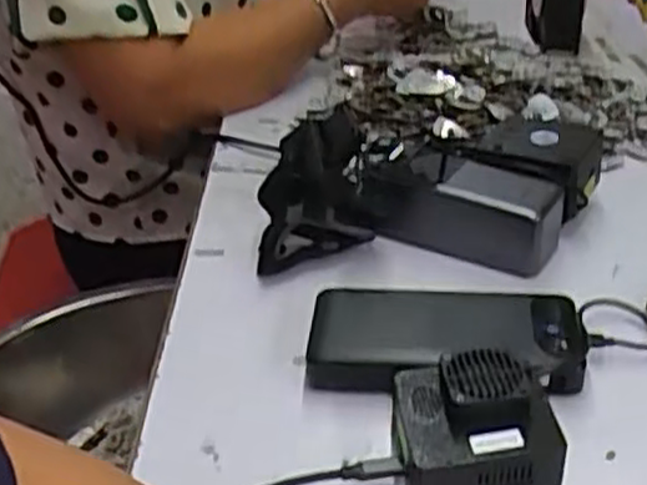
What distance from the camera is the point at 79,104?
86.0 cm

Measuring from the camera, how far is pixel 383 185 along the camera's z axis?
0.60m

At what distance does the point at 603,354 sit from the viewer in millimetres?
507

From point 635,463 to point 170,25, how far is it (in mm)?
509

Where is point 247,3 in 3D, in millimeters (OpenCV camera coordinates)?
(-64, -217, 852)

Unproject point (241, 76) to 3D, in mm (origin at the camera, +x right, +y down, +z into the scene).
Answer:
(-71, -151, 854)

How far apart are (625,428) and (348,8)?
0.62 m

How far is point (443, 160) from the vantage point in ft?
2.13

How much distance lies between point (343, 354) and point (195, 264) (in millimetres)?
163

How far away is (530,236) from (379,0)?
44.4 cm

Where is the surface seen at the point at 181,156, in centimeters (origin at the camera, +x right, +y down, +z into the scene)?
(-13.5, -8.2, 91.3)

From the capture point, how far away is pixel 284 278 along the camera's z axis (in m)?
0.59

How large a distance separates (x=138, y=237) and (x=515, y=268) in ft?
1.56

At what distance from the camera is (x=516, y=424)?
16.42 inches

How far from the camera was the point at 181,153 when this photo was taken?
35.88 inches

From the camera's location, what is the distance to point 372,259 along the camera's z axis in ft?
2.04

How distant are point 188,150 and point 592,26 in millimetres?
503

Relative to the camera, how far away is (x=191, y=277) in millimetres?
610
